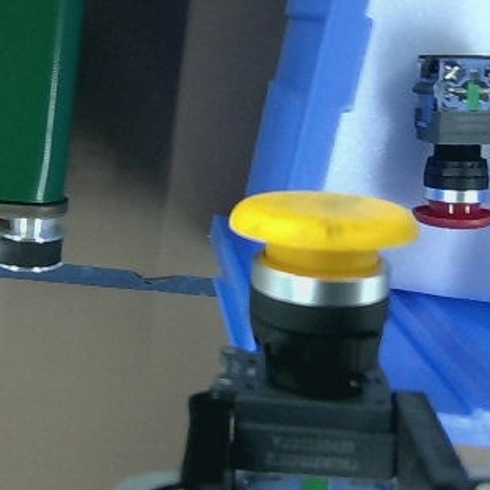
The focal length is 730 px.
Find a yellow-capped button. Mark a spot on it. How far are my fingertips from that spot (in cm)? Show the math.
Where the fingertips would meet: at (309, 435), depth ≈ 16.0 cm
Yellow-capped button: at (321, 234), depth ≈ 15.2 cm
Forward = object depth − fingertip depth = 15.2 − 16.0 = -0.8 cm
Right of the fingertips ≈ 0.2 cm
Down from the fingertips ≈ -4.5 cm
Distance = √(forward² + right² + down²) = √((-0.8)² + 0.2² + (-4.5)²) = 4.6 cm
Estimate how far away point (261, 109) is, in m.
0.367
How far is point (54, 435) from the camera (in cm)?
38.8
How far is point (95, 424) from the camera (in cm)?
39.0
